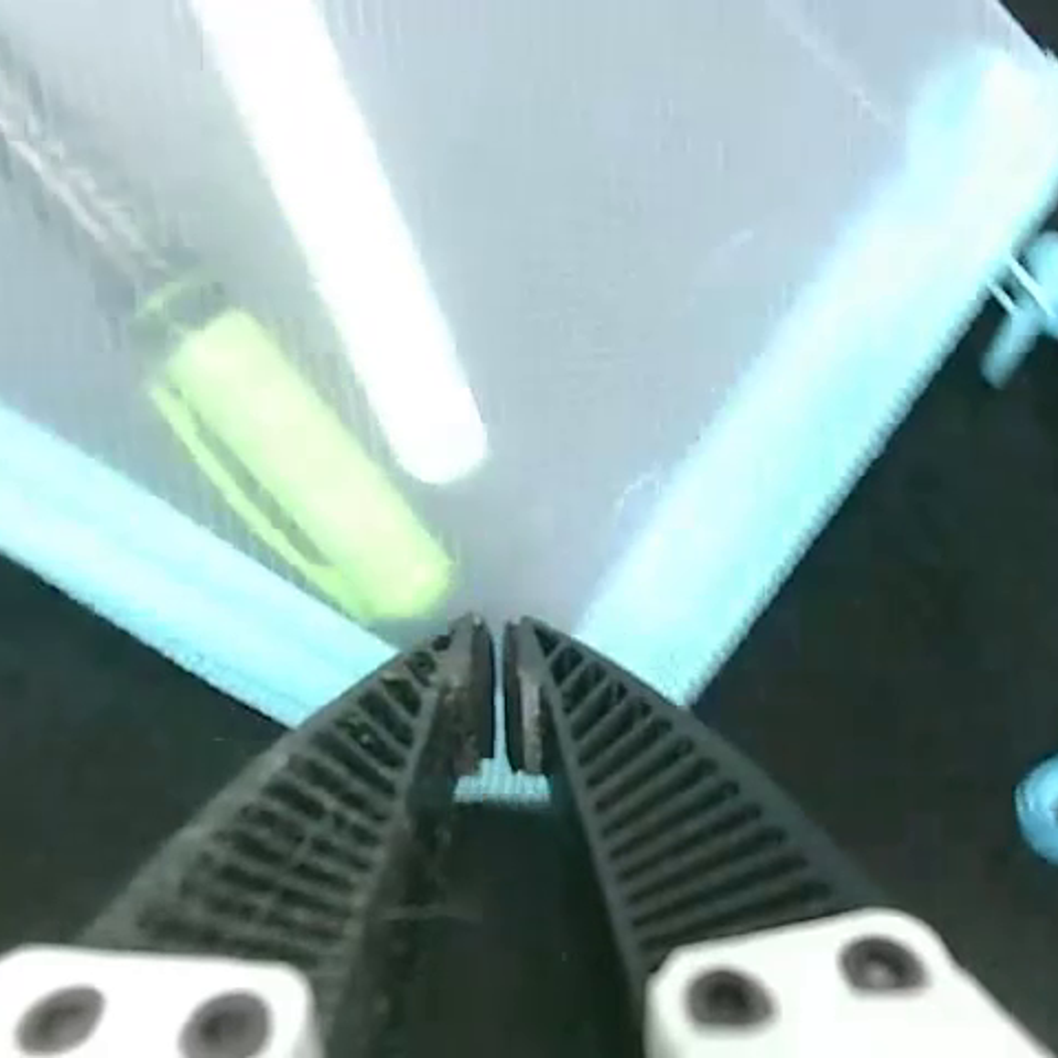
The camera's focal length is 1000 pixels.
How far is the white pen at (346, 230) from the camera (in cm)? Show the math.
Actual size ~ 1.5 cm
Endpoints: (300, 250), (400, 208)
Size in the image = sqrt((400 - 300)**2 + (250 - 208)**2) = 108 px
Distance from the camera = focal length * actual size / size in the image = 1000 * 1.5 / 108 = 13.9 cm
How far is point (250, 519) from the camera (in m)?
0.133
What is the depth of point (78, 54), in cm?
13.0
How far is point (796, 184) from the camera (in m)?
0.163
